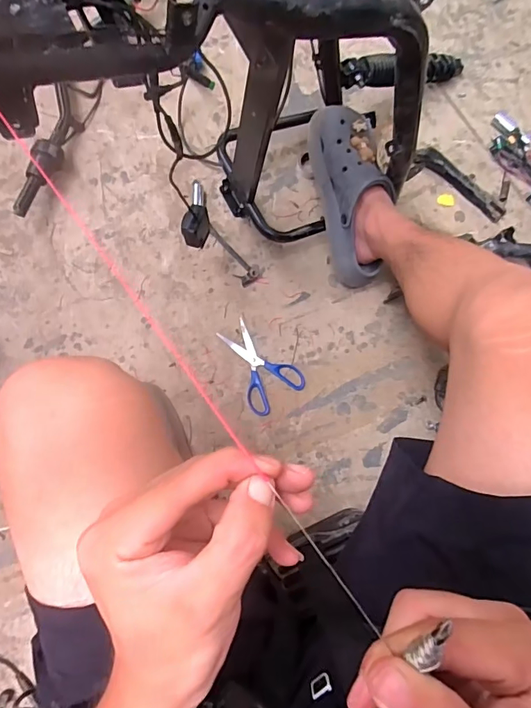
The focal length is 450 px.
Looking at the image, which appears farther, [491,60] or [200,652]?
[491,60]

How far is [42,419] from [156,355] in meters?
0.494

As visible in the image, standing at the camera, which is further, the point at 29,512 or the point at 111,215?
the point at 111,215

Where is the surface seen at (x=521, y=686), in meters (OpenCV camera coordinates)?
(0.100, 0.129, 0.176)

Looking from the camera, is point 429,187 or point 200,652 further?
point 429,187

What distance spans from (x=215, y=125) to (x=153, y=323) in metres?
0.383

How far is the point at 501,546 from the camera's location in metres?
0.333

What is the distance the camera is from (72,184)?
796 mm

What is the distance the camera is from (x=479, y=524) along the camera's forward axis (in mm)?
341

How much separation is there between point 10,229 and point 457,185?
0.776 meters

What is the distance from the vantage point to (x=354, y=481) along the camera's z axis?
28.21 inches

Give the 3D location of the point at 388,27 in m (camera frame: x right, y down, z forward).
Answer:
(0.101, -0.268, 0.373)

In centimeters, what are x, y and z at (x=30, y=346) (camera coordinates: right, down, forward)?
(-38.4, -1.2, 74.1)

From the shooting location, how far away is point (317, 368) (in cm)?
75.3

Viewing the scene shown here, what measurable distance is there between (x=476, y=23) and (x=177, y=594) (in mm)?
1062

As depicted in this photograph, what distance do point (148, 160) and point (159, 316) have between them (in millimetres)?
288

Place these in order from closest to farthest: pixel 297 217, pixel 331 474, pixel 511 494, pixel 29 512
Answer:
pixel 29 512, pixel 511 494, pixel 331 474, pixel 297 217

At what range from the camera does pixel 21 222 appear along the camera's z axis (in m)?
0.779

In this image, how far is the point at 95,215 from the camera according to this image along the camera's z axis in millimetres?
787

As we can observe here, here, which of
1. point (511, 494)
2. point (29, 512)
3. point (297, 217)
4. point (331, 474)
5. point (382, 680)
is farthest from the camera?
point (297, 217)

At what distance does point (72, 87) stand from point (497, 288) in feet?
2.706

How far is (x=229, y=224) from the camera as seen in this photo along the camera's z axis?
0.796m

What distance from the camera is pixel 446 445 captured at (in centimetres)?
39.9
